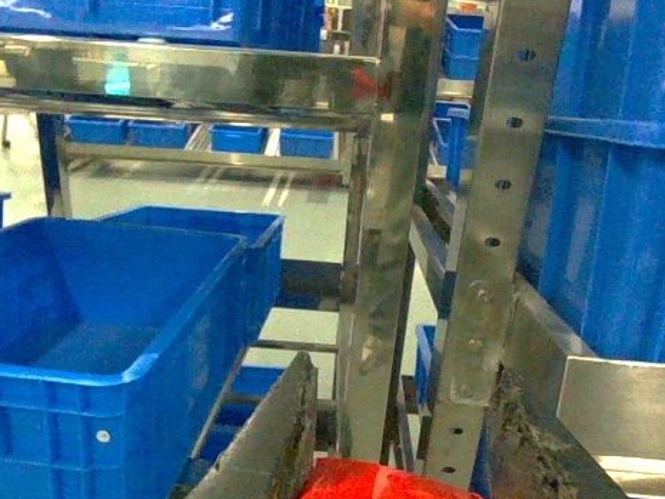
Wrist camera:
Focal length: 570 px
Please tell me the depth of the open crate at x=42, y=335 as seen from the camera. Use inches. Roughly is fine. 32 inches
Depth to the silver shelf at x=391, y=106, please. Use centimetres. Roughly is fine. 42 centimetres
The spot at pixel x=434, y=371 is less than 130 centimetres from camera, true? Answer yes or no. Yes
